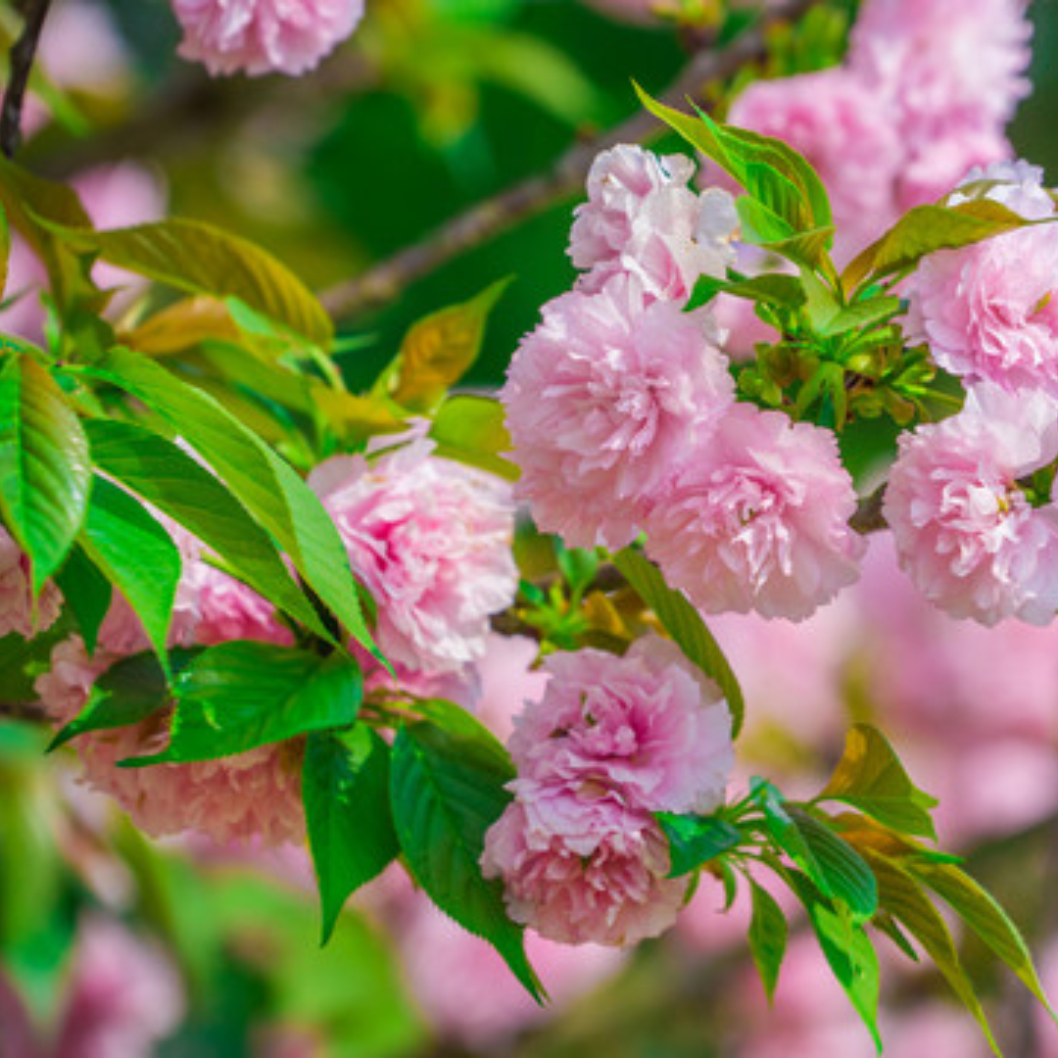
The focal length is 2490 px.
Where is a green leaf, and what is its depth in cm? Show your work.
Location: (251, 480)
Endpoints: (124, 351), (374, 650)
Span in pixels = √((374 - 124)² + (650 - 351)²) = 390 px
Actual span ≈ 7.8 cm
Depth = focal length × actual span / span in pixels = 2490 × 7.8 / 390 = 49.8 cm
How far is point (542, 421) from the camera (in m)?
0.515
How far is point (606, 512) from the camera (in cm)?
52.2
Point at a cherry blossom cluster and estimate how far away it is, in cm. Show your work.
Location: (418, 627)
Endpoints: (83, 768), (506, 504)
Span in pixels = √((506 - 83)² + (768 - 504)²) = 499 px
Actual span ≈ 11.1 cm
Depth = focal length × actual span / span in pixels = 2490 × 11.1 / 499 = 55.4 cm
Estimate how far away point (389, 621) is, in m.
0.550
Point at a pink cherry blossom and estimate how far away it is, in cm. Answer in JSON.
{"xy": [1056, 304], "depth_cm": 52.3}
